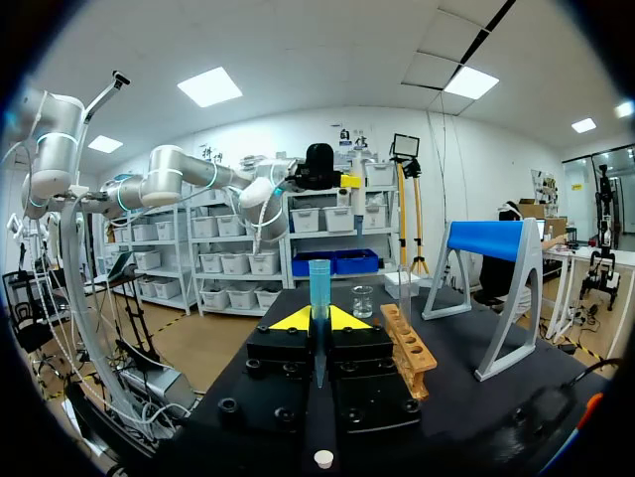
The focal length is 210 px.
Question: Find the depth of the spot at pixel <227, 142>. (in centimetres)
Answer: Looks like 260.8 centimetres.

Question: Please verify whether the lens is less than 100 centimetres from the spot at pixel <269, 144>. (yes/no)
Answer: no

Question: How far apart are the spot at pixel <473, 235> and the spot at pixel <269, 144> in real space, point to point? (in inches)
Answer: About 106.4 inches.

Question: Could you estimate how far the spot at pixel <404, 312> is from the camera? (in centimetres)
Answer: Close to 31.0 centimetres.

